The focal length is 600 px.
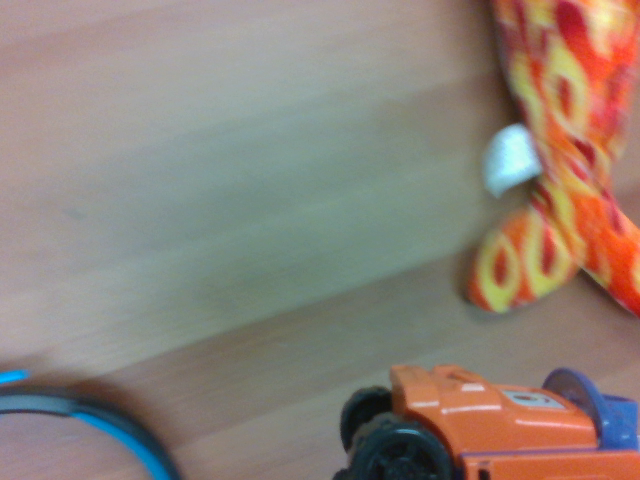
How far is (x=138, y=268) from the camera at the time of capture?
0.278 m

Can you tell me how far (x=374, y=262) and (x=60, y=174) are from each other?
15.3 cm

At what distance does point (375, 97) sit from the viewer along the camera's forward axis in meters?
0.308

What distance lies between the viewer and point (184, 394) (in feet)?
0.928

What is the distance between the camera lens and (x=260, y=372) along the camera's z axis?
296 millimetres

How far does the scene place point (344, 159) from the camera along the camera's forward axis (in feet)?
1.001

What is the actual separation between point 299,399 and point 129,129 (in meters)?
0.152

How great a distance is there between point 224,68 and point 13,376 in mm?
166

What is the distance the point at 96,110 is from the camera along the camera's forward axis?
275 millimetres

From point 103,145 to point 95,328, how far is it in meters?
0.082

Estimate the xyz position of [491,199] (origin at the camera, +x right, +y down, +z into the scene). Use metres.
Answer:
(0.090, -0.018, 0.321)

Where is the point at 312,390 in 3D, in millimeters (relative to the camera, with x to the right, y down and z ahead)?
(-4, 78, 303)

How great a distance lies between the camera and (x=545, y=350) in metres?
0.331

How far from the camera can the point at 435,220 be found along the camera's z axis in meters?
0.316

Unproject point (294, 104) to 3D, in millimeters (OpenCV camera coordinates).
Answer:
(-13, -64, 299)

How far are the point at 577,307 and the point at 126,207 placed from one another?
241 millimetres

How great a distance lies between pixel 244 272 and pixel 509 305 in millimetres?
136

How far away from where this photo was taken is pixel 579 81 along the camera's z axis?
0.929 ft
